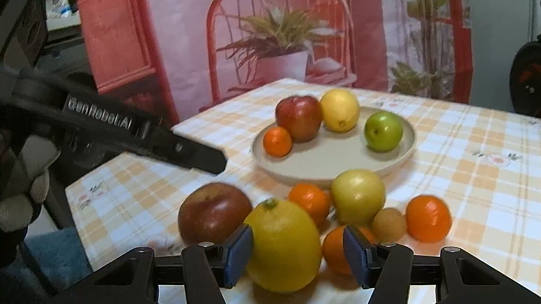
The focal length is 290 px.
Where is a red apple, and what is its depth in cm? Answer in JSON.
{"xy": [299, 114], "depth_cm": 34.9}
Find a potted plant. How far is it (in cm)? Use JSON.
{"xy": [279, 40], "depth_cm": 73.6}
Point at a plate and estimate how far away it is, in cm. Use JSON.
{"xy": [316, 162], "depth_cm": 33.5}
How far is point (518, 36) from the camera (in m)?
1.118
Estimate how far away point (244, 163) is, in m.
0.368
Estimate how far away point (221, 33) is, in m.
0.691
